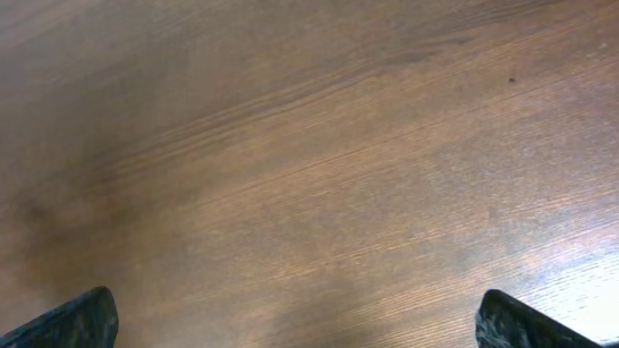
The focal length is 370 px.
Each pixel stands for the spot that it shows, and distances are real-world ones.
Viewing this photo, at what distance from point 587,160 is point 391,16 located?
24.5 cm

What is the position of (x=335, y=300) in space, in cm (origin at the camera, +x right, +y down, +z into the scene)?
(2.6, 13.0, 37.6)

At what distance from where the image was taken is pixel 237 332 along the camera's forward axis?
39.1cm

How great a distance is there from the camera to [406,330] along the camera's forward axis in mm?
356

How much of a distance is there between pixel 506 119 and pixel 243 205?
290mm

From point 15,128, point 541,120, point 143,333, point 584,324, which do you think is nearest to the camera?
point 584,324

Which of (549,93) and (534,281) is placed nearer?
(534,281)

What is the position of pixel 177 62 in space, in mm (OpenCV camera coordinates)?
(-172, -144, 473)

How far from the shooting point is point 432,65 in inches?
15.75

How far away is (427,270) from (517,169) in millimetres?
131

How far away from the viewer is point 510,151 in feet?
1.20

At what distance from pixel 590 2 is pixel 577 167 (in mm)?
169

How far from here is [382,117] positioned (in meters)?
0.40

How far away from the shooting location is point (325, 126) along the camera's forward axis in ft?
1.35

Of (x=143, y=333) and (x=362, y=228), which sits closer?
(x=362, y=228)

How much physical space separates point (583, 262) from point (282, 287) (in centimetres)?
28.3

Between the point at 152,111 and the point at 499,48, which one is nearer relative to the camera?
the point at 499,48

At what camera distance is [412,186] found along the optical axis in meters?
0.38

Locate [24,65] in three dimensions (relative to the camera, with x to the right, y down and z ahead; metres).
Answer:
(-0.428, -0.164, 0.535)

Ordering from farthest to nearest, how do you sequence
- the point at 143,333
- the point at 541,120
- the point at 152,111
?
1. the point at 152,111
2. the point at 143,333
3. the point at 541,120

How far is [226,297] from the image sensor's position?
40.1 cm

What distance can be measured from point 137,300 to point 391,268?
0.30 m

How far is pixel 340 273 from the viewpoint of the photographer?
380 millimetres
